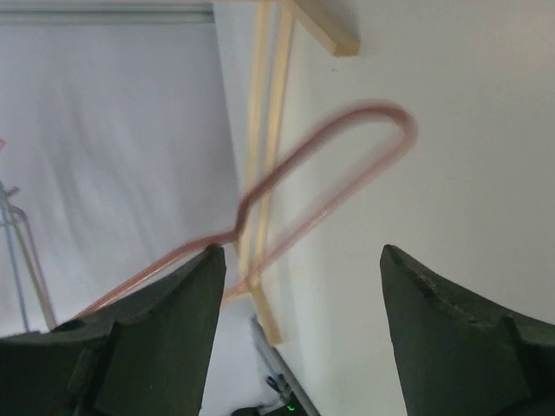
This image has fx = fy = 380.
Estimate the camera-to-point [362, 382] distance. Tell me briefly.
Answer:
Roughly 440 mm.
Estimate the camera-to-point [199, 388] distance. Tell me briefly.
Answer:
Roughly 116 mm.
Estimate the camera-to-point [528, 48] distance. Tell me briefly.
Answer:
Roughly 179 mm.
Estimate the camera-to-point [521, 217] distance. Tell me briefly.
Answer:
Roughly 201 mm.
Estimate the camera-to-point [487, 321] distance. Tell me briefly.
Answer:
Roughly 71 mm.
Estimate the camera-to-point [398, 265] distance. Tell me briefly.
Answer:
Roughly 119 mm.
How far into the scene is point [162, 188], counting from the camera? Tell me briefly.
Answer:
Estimated at 840 mm.
